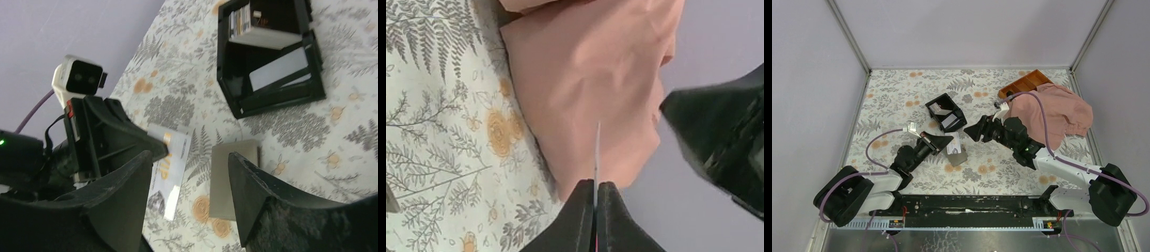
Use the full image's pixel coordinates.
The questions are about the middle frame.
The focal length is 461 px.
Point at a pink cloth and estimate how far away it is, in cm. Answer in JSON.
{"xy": [598, 31], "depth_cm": 41.1}
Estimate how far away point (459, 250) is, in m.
0.322
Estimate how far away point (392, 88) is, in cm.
29.1
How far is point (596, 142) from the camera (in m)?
0.469
